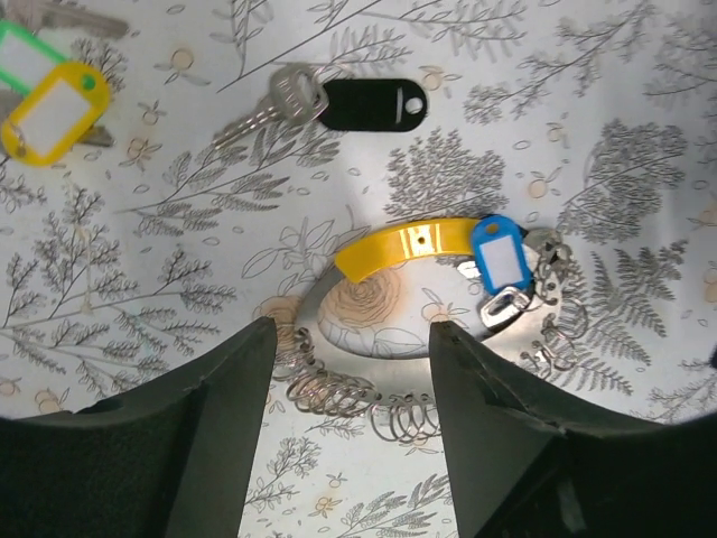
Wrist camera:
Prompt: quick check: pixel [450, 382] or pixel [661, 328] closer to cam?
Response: Pixel [450, 382].

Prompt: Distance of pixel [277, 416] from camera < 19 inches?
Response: Yes.

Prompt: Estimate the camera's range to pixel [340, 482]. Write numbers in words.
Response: Nine inches.

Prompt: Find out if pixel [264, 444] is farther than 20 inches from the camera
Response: No.

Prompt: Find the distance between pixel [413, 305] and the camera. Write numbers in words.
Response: Nine inches.

